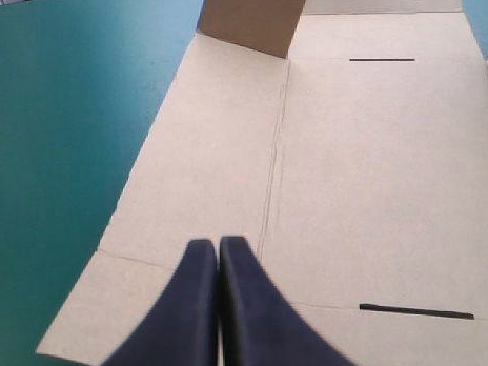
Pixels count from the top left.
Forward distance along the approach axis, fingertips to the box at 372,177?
Estimated 20.7 cm.

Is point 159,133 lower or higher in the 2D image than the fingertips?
Point 159,133 is higher in the 2D image.

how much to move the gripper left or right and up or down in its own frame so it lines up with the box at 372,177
Move the gripper 10.6 cm to the right and 7.2 cm down.

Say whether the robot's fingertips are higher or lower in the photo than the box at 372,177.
In the photo, the robot's fingertips appear lower than the box at 372,177.

